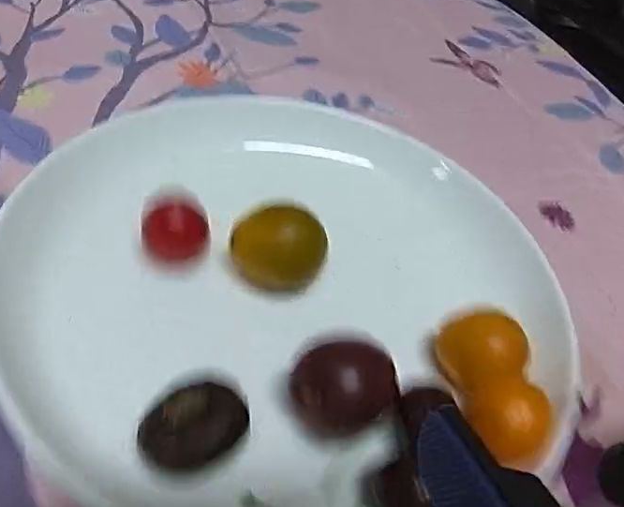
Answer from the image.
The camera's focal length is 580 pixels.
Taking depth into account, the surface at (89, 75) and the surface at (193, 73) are 0.069 metres apart.
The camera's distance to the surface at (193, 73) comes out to 0.364 metres.
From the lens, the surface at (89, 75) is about 0.339 metres away.
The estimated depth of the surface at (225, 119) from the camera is 0.308 metres.
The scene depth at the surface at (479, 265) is 0.291 metres.
